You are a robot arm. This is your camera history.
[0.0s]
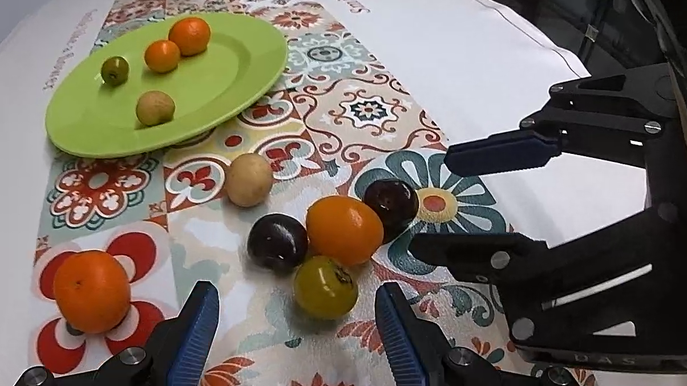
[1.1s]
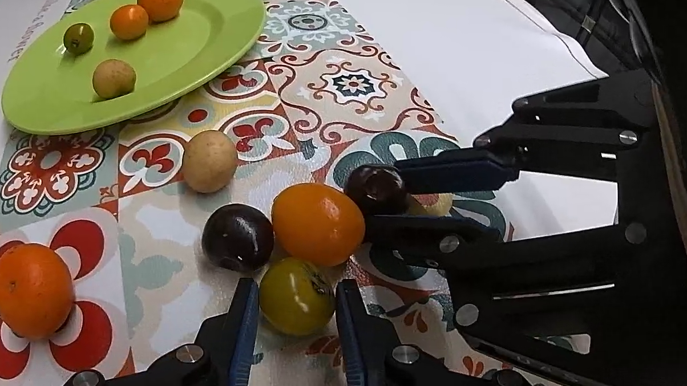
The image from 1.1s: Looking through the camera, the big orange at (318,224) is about 130 mm away.
